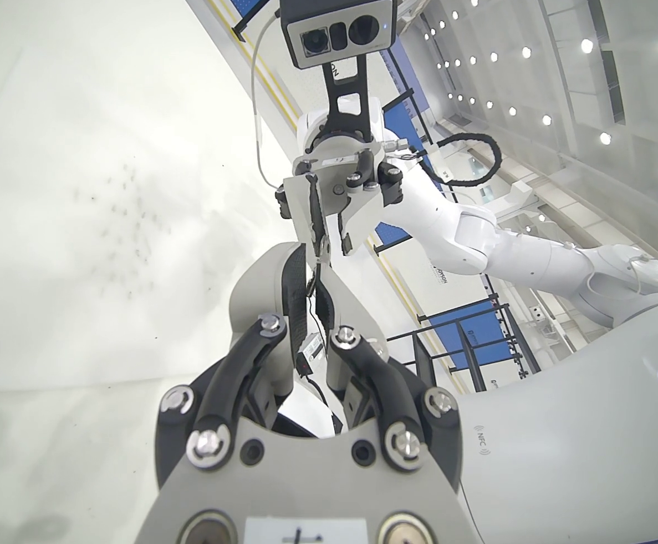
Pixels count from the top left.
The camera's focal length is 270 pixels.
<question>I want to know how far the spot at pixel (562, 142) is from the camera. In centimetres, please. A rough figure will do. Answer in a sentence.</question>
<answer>The distance from the camera to the spot at pixel (562, 142) is 471 centimetres.</answer>
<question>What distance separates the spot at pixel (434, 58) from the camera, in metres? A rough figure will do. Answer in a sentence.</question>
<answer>The spot at pixel (434, 58) appears at a camera distance of 5.38 metres.</answer>
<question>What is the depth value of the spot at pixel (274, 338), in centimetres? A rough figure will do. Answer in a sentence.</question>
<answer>The spot at pixel (274, 338) appears at a camera distance of 9 centimetres.</answer>
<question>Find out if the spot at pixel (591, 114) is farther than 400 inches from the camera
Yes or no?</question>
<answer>No.</answer>
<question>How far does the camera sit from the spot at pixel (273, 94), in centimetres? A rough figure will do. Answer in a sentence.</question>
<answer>The distance from the camera to the spot at pixel (273, 94) is 262 centimetres.</answer>
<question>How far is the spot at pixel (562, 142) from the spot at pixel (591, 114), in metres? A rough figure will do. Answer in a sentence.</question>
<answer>The distance of the spot at pixel (562, 142) from the spot at pixel (591, 114) is about 0.83 metres.</answer>
